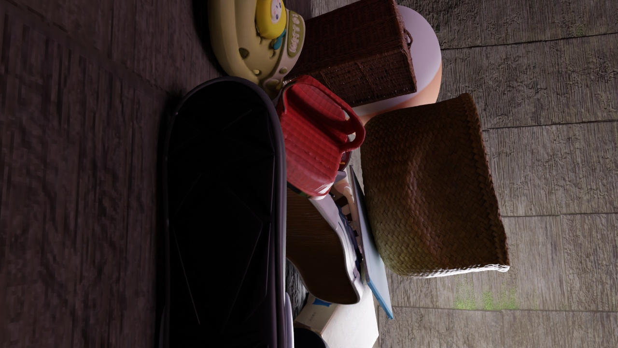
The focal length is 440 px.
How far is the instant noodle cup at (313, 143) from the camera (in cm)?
62.9
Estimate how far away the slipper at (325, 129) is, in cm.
47.9
